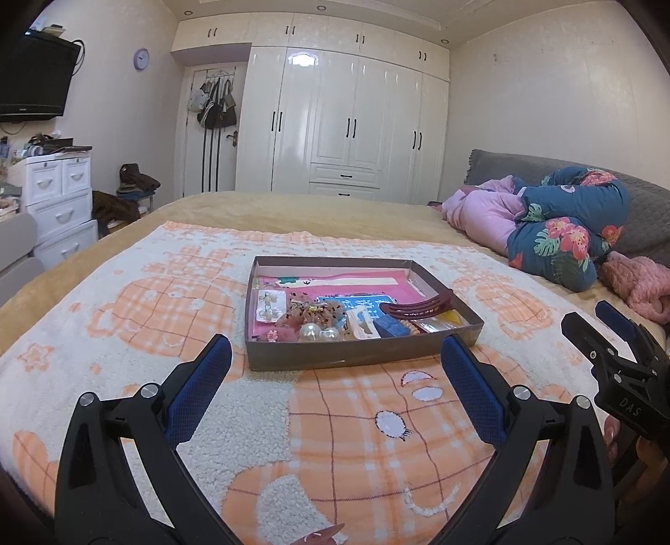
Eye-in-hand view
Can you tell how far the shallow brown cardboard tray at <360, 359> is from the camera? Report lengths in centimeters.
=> Close to 26.3 cm.
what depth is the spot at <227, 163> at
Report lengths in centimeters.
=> I'd estimate 286.0 cm.
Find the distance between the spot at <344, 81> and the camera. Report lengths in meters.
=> Close to 2.279 m.
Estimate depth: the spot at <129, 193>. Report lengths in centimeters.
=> That's 161.6 cm.
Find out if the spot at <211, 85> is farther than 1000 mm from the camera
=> yes
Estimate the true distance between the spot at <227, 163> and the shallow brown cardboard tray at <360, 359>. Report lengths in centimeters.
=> Estimated: 325.5 cm.
